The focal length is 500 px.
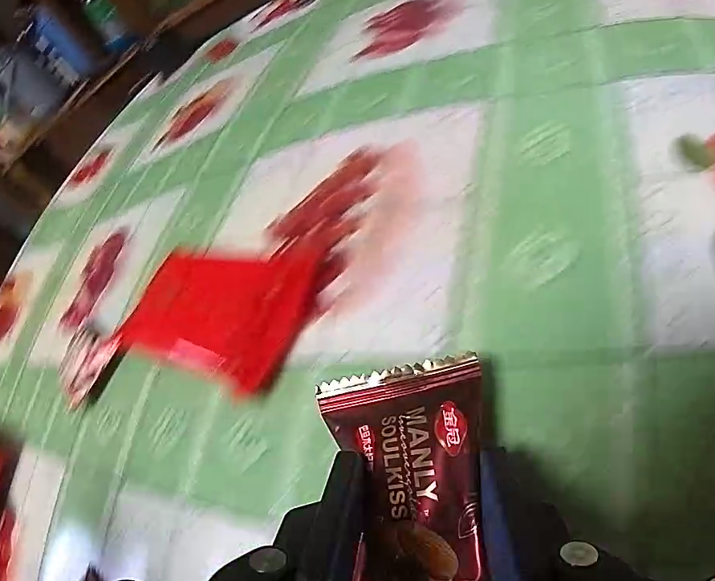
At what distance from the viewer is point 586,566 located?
2.61 inches

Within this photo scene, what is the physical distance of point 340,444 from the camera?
12.7 cm

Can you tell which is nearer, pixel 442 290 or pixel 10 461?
pixel 442 290

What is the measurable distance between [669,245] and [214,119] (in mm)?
347

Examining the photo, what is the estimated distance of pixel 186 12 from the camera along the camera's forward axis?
3.992 ft

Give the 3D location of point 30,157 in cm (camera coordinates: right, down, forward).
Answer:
(-140.5, -59.1, 171.6)

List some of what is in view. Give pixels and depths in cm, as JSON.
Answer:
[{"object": "patterned packet", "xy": [87, 366], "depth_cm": 24.2}, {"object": "bright red packet", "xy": [219, 314], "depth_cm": 19.3}]

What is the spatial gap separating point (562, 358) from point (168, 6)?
1.575 meters

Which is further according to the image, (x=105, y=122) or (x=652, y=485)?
(x=105, y=122)

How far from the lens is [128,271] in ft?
0.975

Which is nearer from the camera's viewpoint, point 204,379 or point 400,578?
point 400,578

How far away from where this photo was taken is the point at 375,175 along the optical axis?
220 millimetres

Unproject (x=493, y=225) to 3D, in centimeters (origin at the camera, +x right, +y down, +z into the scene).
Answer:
(4.8, -2.3, 17.0)

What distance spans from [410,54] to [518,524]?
0.276 meters

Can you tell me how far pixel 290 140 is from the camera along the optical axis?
28.1 cm

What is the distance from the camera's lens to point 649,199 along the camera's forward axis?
143 millimetres

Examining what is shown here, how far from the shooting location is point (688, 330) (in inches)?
4.45

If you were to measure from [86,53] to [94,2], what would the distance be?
20.5 centimetres
